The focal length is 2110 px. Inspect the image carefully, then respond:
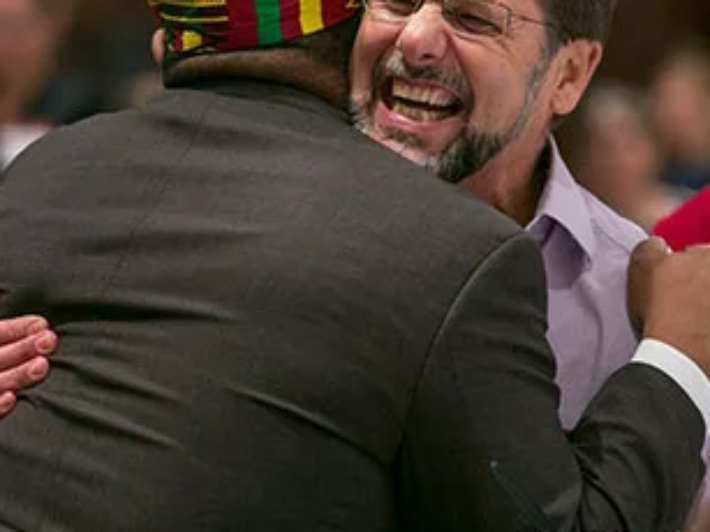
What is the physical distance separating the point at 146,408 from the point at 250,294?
15cm

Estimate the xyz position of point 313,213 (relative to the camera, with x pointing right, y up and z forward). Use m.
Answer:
(-0.04, 0.05, 2.02)

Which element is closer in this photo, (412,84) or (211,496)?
(211,496)

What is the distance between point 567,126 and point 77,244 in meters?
2.59

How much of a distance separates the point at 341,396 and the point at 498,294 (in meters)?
0.18

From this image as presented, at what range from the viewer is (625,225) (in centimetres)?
257

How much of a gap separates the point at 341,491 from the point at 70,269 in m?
0.36

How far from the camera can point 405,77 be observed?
7.90ft

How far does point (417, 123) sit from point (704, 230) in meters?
0.85

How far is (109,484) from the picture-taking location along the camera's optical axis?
1.99 metres

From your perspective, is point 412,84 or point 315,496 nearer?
point 315,496

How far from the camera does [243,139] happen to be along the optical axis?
211cm

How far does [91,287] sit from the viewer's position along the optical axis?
2.09 meters

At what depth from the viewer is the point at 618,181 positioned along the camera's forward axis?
6.78m

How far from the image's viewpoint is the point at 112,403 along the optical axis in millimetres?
2029

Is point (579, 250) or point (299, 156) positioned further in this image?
point (579, 250)

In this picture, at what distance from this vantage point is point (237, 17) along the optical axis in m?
2.17

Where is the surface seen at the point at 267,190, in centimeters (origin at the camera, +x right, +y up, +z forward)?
(-9, 7, 205)

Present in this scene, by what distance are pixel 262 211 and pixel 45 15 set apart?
169 inches

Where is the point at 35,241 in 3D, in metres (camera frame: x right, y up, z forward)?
(-0.32, 0.02, 2.16)

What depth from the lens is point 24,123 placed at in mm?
5879
